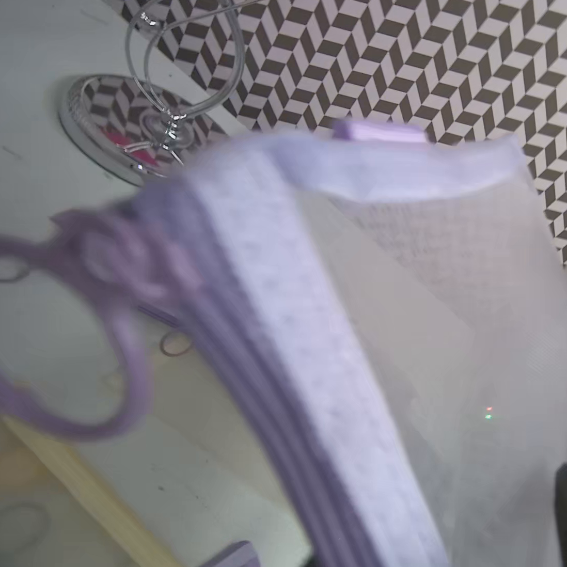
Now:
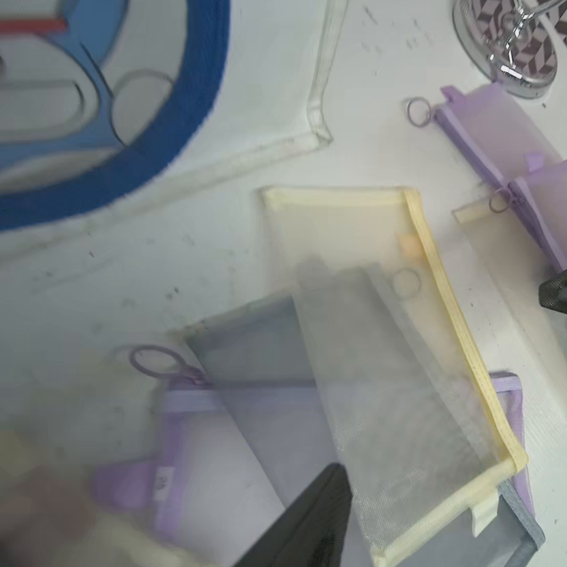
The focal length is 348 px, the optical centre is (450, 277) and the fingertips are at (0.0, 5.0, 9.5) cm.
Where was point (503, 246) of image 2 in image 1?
[200, 394]
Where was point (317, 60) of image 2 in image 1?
out of view
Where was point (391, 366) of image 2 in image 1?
out of view
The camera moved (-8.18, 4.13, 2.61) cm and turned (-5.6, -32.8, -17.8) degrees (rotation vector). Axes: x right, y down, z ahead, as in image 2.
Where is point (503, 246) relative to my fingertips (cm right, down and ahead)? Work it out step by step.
Same point in image 1: (200, 394)
Lens distortion: small
Corrected for the turn = (200, 394) rotated by (5.6, 32.8, 17.8) degrees = (419, 301)
Disparity in x = 419 - 503 = -84 px
Pixels from centre = 419 - 450 = -31 px
Depth = (focal length · move right - pixels from centre · move ahead) / disparity = (348 · (-8.18) - (-31) · 2.61) / (-84) = (-2846.64 - (-80.91)) / (-84) = -2765.73 / (-84) = 32.9 cm
Right of the camera = (x - centre x) · depth / focal length = (503 - 450) · 32.9 / 348 = 5.0 cm
Down from the camera = (y - centre y) · depth / focal length = (246 - 277) · 32.9 / 348 = -2.9 cm
Offset = (right, down, depth) - fingertips = (5.0, -2.9, 32.9) - (0.0, 5.0, 9.5) = (5.0, -7.9, 23.4) cm
Between the fingers? no
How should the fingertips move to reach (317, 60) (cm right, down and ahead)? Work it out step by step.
Same point in image 1: out of view, so can't triangulate
Depth by eye ≈ 23.2 cm
Right of the camera ≈ -8.9 cm
Down from the camera ≈ -13.7 cm
Offset = (right, down, depth) - fingertips = (-8.9, -13.7, 23.2) - (0.0, 5.0, 9.5) = (-8.9, -18.7, 13.7) cm
Between the fingers? no
